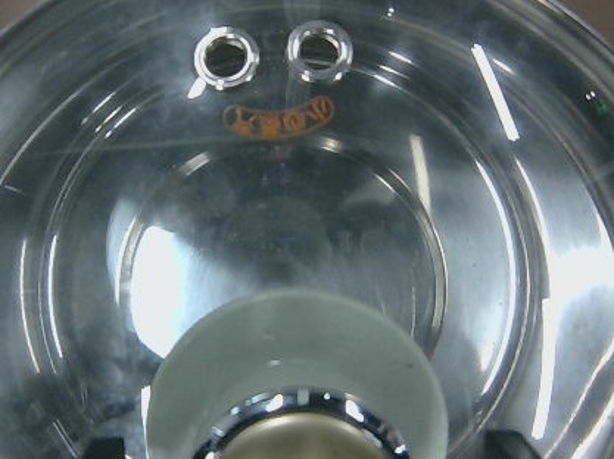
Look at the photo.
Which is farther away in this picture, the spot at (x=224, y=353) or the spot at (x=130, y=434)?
The spot at (x=130, y=434) is deeper.
